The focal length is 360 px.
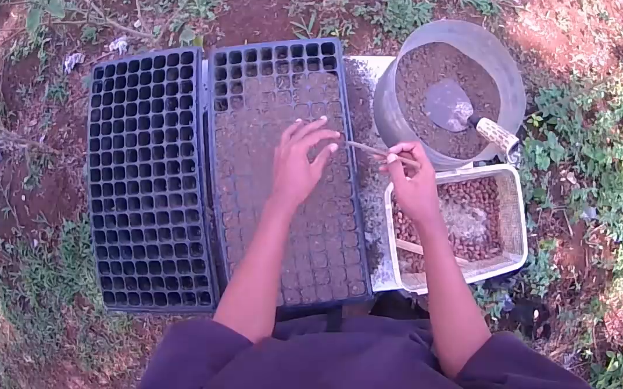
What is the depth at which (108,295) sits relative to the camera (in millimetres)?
660

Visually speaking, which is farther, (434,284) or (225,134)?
(225,134)

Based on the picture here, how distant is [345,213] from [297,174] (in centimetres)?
17.0

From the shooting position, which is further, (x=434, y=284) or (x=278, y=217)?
(x=278, y=217)

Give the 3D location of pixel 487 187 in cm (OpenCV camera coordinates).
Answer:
(37.5, -0.8, 69.9)

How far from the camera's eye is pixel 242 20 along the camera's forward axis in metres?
1.43

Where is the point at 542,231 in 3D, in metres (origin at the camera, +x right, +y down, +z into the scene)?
(0.995, 0.194, 1.324)

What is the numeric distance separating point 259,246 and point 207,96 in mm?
366

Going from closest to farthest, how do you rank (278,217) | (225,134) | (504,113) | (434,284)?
(434,284) → (278,217) → (504,113) → (225,134)

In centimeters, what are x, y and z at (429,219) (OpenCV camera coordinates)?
(16.6, 3.7, 48.4)

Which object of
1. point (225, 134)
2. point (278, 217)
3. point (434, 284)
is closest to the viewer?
point (434, 284)

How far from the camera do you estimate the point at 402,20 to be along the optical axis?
1.38m

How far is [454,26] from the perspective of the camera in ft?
1.76

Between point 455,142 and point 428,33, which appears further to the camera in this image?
point 455,142

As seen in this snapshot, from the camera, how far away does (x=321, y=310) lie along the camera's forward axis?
674mm

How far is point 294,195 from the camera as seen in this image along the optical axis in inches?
20.97

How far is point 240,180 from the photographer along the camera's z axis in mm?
671

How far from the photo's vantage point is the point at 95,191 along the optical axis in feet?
2.18

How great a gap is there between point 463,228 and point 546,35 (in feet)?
5.22

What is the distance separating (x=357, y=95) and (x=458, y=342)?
0.52 m

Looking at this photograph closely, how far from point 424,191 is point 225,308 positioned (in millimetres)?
316

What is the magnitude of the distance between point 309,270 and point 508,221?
426 millimetres

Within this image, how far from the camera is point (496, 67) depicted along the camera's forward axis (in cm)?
56.0
